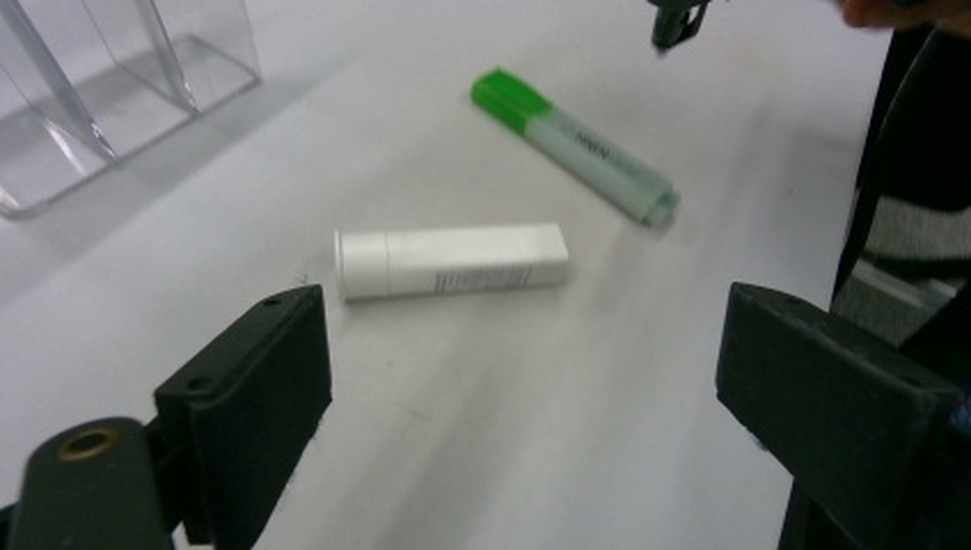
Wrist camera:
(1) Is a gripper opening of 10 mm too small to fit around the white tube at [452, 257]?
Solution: Yes
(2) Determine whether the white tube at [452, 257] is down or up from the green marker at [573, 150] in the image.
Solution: Down
